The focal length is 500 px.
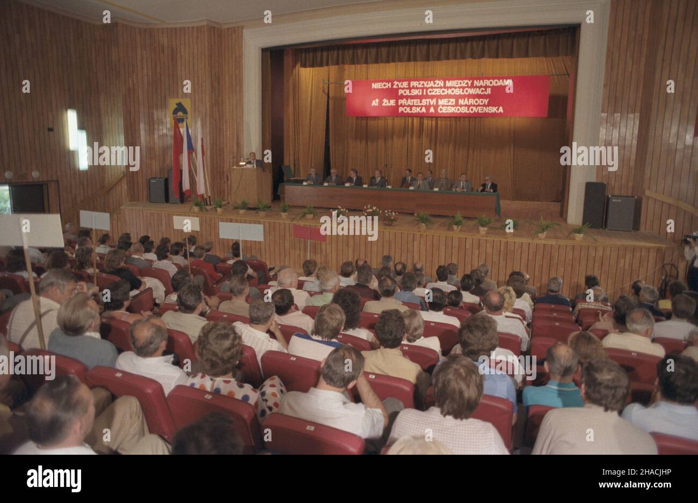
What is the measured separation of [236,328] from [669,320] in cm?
354

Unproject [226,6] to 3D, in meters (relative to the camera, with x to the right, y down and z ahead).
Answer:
(-2.54, -5.10, 10.28)

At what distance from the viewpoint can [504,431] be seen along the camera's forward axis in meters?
2.48

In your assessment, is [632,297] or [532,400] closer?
[532,400]

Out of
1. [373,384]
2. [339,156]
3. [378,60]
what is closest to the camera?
[373,384]

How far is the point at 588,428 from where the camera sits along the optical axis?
84.2 inches

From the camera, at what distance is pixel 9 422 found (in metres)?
2.19

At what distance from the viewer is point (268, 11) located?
34.9ft

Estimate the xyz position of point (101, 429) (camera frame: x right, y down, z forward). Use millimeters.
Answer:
(-1128, 813, 2256)

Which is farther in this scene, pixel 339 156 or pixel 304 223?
pixel 339 156

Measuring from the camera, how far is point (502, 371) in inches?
119

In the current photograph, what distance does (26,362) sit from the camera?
2.78 metres

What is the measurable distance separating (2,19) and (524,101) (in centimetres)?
1058

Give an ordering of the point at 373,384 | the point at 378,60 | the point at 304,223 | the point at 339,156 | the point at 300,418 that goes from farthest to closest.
1. the point at 339,156
2. the point at 378,60
3. the point at 304,223
4. the point at 373,384
5. the point at 300,418

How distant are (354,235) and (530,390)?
6.14 meters

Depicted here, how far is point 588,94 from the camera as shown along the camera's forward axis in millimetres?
8969

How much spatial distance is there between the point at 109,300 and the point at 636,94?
8965 millimetres

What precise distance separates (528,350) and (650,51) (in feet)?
23.1

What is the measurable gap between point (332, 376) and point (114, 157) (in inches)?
469

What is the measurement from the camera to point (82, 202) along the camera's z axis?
11.6 meters

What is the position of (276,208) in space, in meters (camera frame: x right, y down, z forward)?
(-1.59, -0.95, 10.91)

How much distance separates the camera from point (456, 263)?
8.23 metres

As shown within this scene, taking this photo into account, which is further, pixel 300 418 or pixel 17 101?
pixel 17 101
